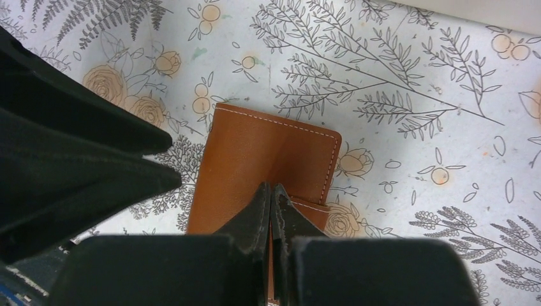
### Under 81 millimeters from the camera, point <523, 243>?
nope

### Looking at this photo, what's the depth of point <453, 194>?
roughly 152 millimeters

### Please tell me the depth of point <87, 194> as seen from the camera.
roughly 123 millimeters

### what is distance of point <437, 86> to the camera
roughly 152 millimeters

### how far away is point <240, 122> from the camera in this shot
roughly 162 millimeters

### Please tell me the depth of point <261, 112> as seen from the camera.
roughly 174 millimeters

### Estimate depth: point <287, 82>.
roughly 170 millimeters

